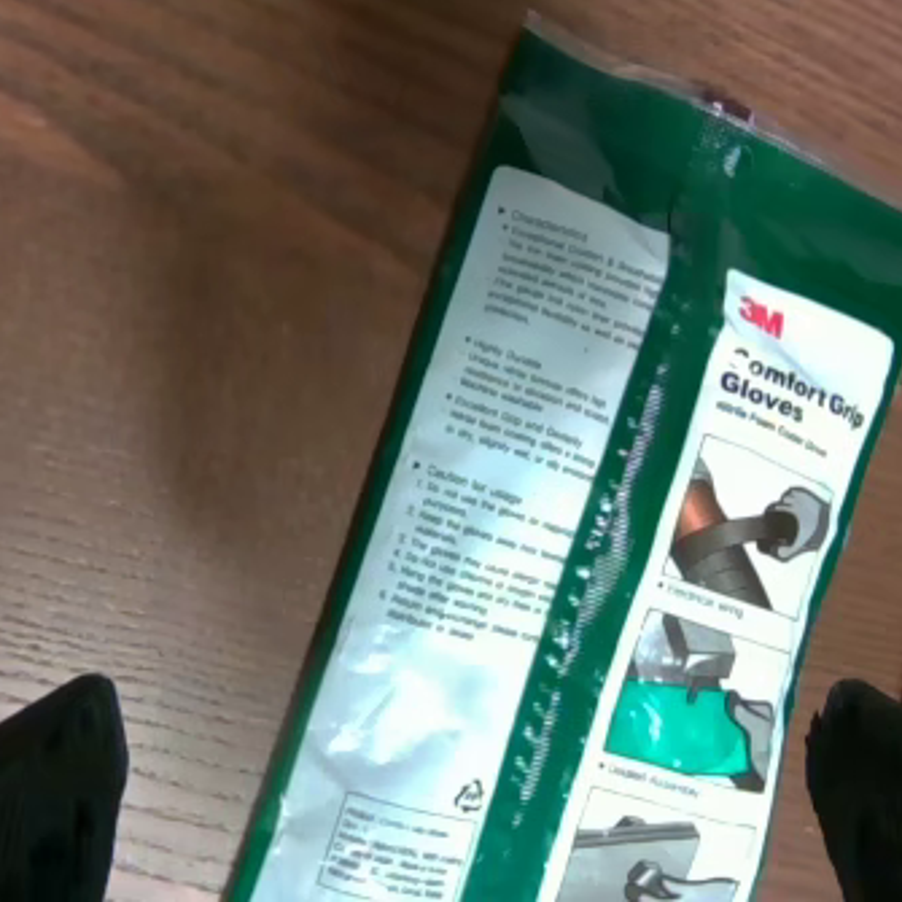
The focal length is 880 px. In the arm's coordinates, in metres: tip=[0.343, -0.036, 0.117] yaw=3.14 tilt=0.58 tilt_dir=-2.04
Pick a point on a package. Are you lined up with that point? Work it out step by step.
Package: at (529, 755)
Spot straight below the gripper: (312, 581)
Offset right in the image ~ 0.052 m
Offset up in the image ~ -0.044 m
Image right, in the arm's axes = (cos(yaw), sin(yaw)) = (cos(3.14), sin(3.14)) = (-1.000, 0.002)
Image up, in the arm's axes = (-sin(yaw), cos(yaw)) = (-0.002, -1.000)
Move = offset right * image right + offset up * image up = 0.052 * (-1.000, 0.002) + (-0.044) * (-0.002, -1.000) = (-0.052, 0.044) m
New position = tip + move = (0.343, -0.036) + (-0.052, 0.044) = (0.291, 0.008) m
Distance to move = sqrt((-0.052)**2 + 0.044**2) = 0.068 m
Lined up (within 0.02 m)? 0.068 >= 0.02, so no
